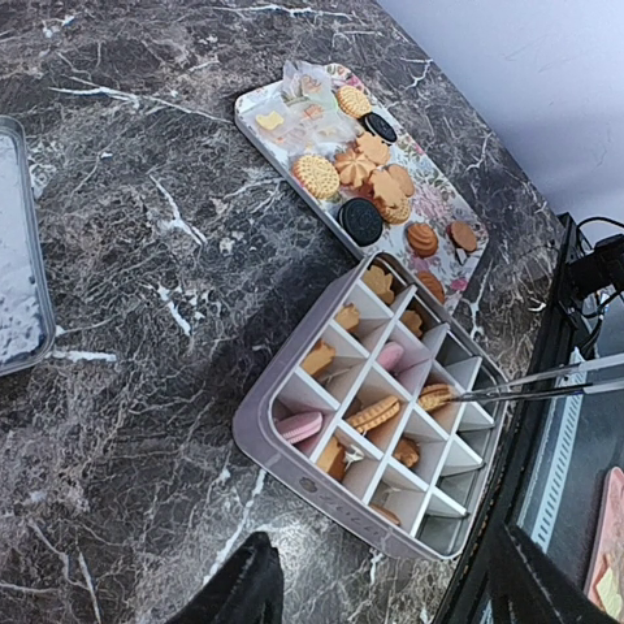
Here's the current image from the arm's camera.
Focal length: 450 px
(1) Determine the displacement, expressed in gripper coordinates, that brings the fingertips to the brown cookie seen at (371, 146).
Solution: The hand-frame displacement from the fingertips to the brown cookie seen at (371, 146) is 11 mm left, 65 mm up and 435 mm forward.
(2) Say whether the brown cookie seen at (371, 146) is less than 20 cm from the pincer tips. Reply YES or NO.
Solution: NO.
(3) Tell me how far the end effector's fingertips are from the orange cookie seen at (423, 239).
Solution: Around 401 mm to the orange cookie seen at (423, 239).
